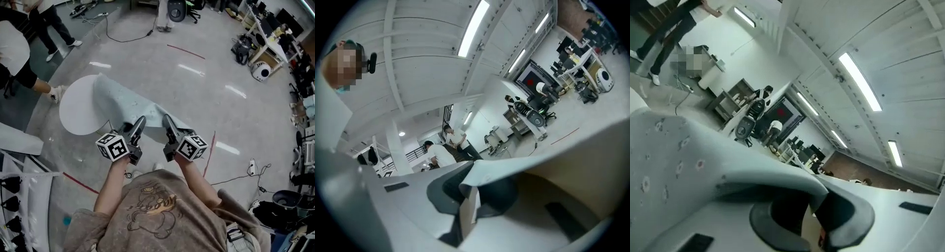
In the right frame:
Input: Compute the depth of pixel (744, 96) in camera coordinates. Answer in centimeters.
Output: Pixel (744, 96) sits about 280.4 centimeters away.
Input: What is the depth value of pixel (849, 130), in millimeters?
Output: About 3665 millimeters.
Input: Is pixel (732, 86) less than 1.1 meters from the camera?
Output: Nope
